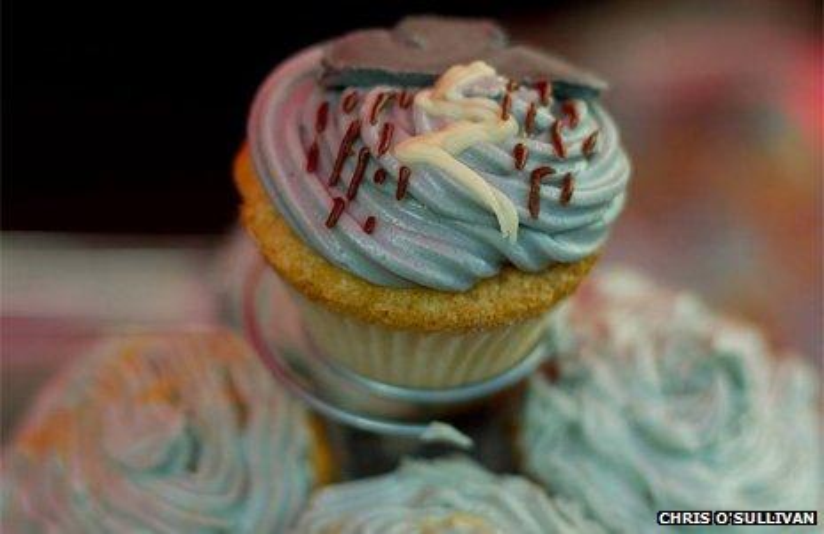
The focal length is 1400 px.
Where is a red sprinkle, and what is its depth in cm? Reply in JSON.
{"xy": [345, 149], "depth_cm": 25.9}
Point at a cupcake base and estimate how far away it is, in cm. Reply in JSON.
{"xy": [405, 314], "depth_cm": 26.1}
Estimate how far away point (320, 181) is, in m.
0.263
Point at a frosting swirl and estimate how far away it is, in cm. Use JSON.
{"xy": [444, 192], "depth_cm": 25.5}
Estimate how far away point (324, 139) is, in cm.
26.6
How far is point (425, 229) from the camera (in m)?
0.257
